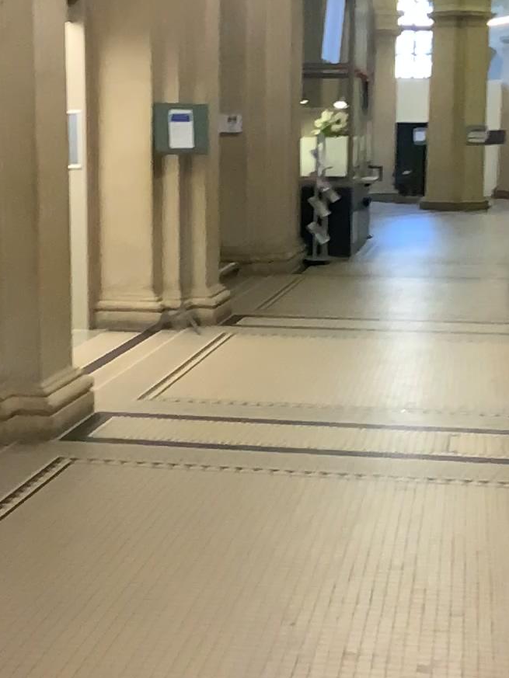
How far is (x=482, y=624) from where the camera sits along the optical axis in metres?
3.89

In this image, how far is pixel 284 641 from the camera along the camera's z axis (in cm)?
375

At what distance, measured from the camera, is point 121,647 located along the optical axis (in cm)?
369

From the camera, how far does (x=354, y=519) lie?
4.88m

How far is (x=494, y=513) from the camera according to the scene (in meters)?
4.93

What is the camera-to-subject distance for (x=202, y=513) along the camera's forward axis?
4962 millimetres
